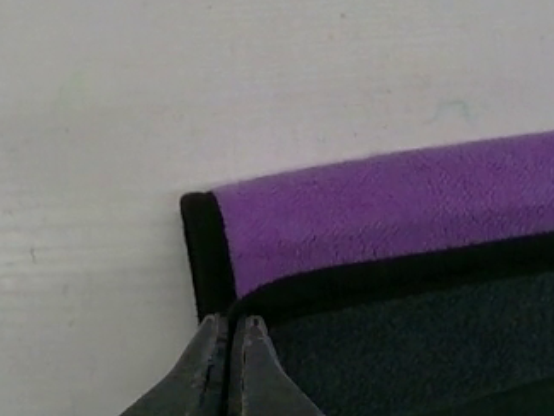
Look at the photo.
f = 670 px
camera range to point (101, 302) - 217 mm
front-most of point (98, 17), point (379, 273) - point (379, 273)
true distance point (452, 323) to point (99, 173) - 126 mm
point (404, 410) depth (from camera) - 201 mm
